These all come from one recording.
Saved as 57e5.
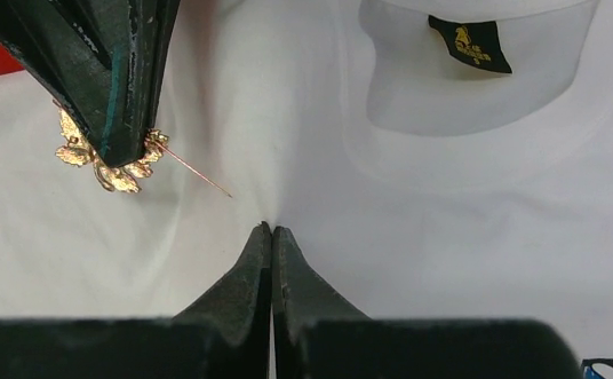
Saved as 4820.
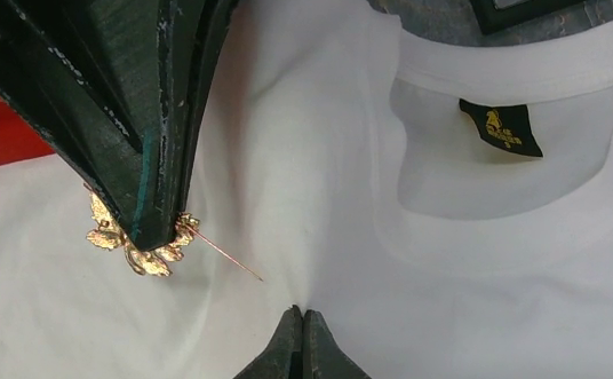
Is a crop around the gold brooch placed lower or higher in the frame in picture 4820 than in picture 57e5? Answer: lower
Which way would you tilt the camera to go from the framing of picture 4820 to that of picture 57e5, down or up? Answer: down
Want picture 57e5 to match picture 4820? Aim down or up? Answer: up
